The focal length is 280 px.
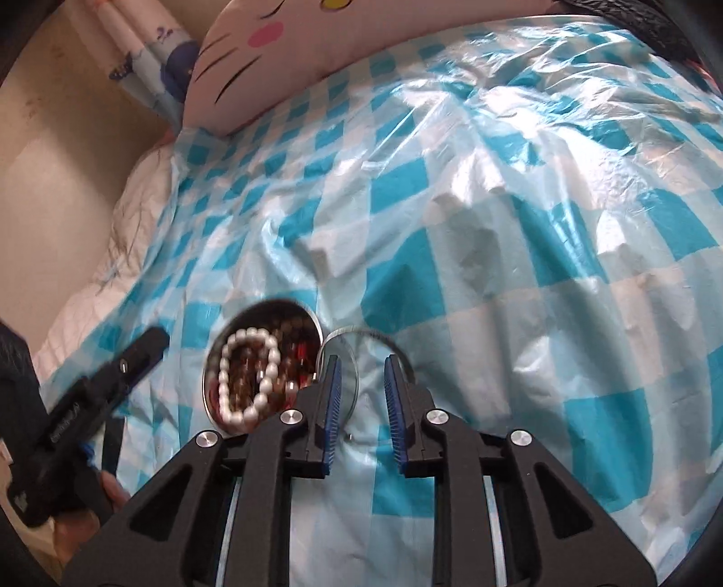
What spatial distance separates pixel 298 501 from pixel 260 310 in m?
0.135

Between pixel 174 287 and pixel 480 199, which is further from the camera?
pixel 174 287

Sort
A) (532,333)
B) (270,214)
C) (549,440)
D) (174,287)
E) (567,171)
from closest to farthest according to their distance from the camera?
(549,440) → (532,333) → (567,171) → (270,214) → (174,287)

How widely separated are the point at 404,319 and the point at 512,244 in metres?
0.072

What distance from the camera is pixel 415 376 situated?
0.138 metres

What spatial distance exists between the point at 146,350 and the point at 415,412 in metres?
0.145

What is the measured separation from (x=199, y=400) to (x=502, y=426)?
0.758ft

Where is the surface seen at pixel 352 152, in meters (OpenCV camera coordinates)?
(-0.008, -0.171, 0.306)

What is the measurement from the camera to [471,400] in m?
0.113

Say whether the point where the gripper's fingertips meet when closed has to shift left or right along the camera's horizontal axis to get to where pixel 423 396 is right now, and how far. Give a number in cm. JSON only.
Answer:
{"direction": "right", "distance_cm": 2.1}

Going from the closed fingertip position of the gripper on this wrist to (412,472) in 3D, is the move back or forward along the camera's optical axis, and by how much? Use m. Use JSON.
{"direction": "back", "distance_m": 0.064}

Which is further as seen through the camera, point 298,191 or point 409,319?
point 298,191

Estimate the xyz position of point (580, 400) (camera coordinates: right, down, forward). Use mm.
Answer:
(92, 44, 82)

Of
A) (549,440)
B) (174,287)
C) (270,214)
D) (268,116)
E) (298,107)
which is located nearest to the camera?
(549,440)

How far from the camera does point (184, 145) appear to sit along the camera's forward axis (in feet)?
1.864

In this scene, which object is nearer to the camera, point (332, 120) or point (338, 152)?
point (338, 152)

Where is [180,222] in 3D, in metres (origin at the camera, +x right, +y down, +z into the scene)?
(-0.400, -0.159, 0.517)

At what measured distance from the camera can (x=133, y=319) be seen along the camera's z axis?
0.376 metres

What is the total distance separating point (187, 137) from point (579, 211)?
841 millimetres

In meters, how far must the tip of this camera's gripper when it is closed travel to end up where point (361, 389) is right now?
0.042

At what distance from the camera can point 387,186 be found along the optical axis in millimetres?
233

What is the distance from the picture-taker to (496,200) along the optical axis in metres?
0.135

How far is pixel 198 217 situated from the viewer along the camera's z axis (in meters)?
0.486

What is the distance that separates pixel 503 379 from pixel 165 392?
317mm

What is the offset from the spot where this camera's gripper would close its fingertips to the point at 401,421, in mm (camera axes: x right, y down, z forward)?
(12, 3, -49)

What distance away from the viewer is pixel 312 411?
8.6cm

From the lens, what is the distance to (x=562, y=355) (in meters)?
0.095
